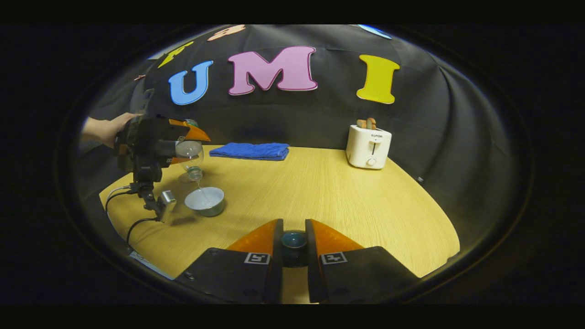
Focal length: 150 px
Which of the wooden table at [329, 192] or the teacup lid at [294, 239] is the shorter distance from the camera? The teacup lid.
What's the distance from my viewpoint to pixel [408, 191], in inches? 13.4 in.
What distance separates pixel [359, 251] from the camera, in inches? 2.9 in.
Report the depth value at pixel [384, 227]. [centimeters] 23.2 cm.
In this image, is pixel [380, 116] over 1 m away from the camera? No.
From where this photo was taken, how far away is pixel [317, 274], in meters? 0.063 m.
